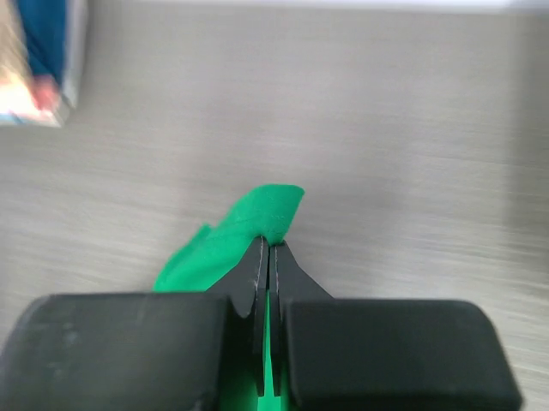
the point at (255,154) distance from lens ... 43 centimeters
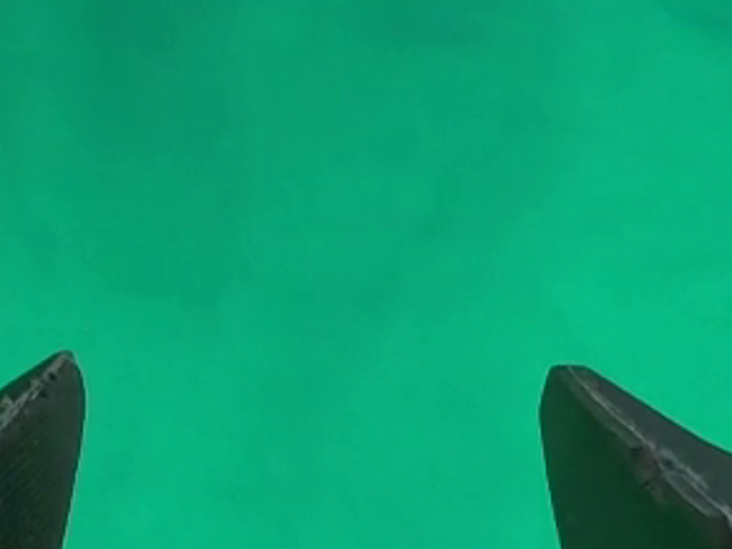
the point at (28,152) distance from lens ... 28 centimeters
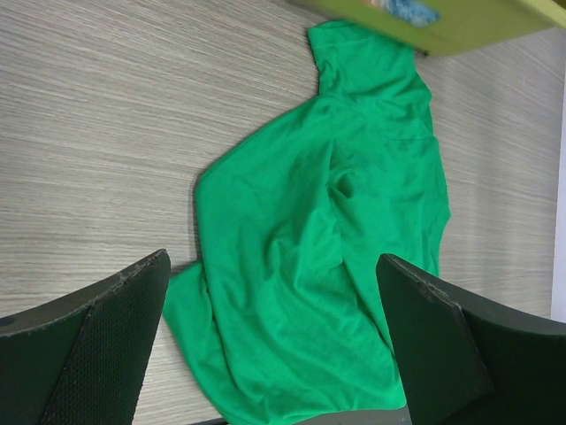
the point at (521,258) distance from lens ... 64 centimeters
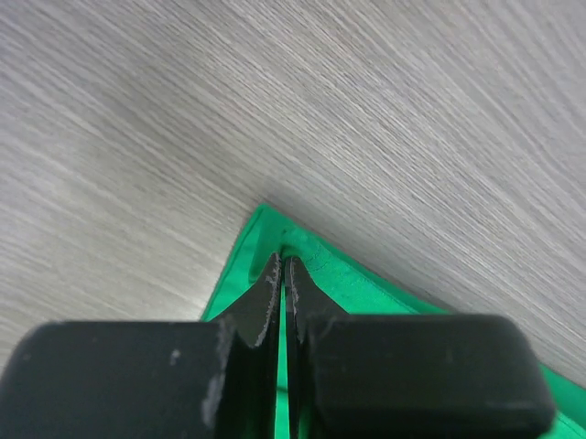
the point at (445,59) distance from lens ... 23 centimeters
